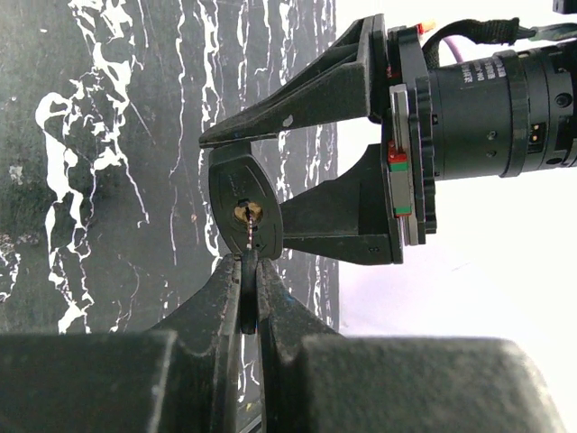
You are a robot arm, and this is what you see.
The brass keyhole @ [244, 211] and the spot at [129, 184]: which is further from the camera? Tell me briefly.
The spot at [129, 184] lies farther out.
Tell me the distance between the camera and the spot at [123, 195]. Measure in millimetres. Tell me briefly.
Its depth is about 216 mm.
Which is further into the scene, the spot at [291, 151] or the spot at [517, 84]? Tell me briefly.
The spot at [291, 151] is more distant.
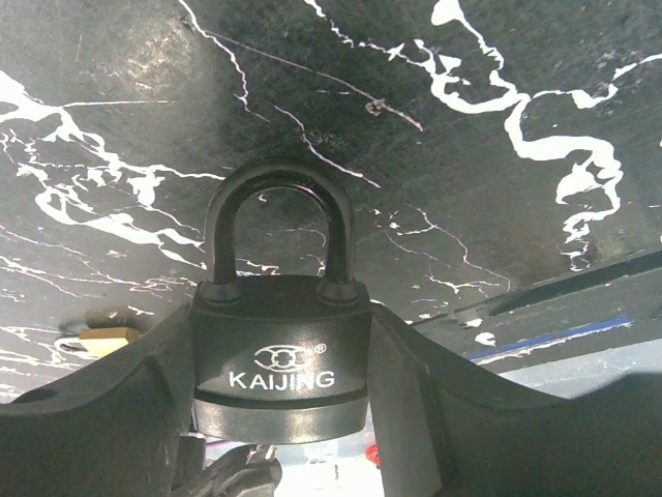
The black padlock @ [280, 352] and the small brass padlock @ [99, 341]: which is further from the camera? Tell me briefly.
The small brass padlock lies farther out.
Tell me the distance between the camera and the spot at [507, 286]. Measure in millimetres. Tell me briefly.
Its depth is about 252 mm.
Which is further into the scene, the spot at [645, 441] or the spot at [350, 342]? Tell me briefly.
The spot at [350, 342] is more distant.
